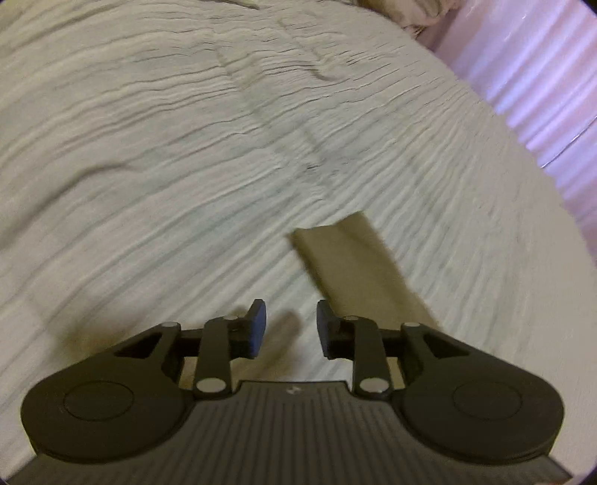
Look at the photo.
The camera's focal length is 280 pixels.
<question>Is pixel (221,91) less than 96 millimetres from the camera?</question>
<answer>No.</answer>
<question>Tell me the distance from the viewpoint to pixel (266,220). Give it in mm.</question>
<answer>~219 millimetres.</answer>
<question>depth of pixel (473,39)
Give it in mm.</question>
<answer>~885 millimetres.</answer>
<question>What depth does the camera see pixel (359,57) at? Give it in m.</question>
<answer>~0.430 metres.</answer>
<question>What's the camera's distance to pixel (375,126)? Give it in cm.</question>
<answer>~34.2 centimetres.</answer>
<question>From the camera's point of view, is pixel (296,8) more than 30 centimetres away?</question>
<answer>Yes.</answer>
